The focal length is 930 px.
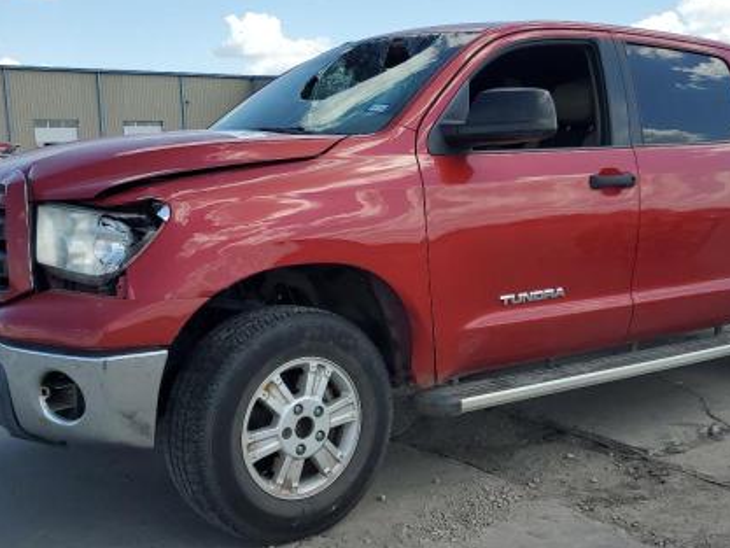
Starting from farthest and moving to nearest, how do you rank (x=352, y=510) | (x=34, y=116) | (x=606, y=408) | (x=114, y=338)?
1. (x=34, y=116)
2. (x=606, y=408)
3. (x=352, y=510)
4. (x=114, y=338)

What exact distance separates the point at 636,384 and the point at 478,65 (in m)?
2.43

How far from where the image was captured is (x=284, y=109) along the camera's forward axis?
422 centimetres

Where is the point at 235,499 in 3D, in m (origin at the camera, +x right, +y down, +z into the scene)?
(-0.43, 0.75, 3.12)

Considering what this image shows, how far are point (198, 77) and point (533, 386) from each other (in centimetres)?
4655

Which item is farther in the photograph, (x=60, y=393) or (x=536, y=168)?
(x=536, y=168)

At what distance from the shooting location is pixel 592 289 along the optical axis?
399 cm

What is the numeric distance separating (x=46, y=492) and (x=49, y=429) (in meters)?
1.00

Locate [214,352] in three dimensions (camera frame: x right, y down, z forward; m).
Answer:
(-0.50, 0.26, 3.11)

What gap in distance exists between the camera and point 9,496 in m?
3.94

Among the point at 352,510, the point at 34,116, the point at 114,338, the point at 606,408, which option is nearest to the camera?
the point at 114,338

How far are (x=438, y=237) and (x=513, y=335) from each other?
1.89 ft

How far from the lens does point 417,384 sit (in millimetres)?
3658

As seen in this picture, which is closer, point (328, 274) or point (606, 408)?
point (328, 274)

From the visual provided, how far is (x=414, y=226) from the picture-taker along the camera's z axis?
3.45 m

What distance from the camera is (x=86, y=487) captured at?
13.2 feet

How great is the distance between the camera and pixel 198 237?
120 inches

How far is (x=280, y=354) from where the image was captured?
10.4 ft

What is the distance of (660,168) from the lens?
4.18 m

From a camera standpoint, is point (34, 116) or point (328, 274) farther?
point (34, 116)

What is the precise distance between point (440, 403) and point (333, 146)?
3.45ft

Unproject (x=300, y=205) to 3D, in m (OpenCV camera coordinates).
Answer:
(-0.22, -0.23, 3.22)

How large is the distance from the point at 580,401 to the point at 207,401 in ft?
8.48
